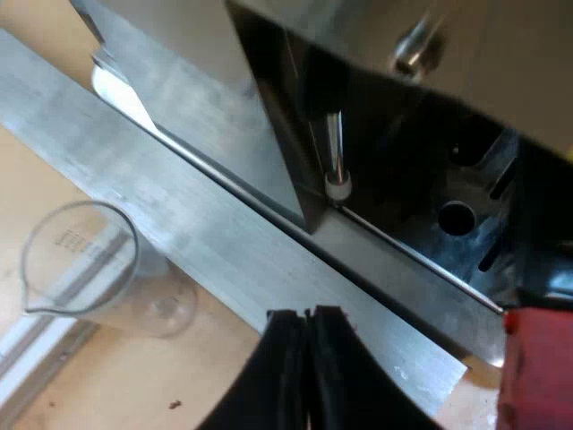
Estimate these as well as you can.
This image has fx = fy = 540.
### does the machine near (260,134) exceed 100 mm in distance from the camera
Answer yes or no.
Yes

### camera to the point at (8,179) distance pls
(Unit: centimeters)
Roughly 37.0 cm

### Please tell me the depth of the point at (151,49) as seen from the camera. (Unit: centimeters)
Roughly 23.3 cm

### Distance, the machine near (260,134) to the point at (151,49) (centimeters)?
Roughly 6.0 cm

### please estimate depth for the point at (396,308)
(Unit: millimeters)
Roughly 271 mm

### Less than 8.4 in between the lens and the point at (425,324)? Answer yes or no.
No

